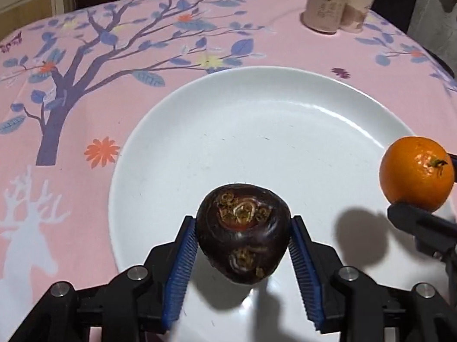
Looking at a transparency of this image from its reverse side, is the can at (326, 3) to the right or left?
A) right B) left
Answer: B
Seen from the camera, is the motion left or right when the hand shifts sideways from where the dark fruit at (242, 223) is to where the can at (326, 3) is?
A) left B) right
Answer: B
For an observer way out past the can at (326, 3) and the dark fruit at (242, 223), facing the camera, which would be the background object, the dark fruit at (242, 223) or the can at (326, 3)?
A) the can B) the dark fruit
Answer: B
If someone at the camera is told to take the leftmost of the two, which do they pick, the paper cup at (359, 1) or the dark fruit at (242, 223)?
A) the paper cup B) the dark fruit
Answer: B
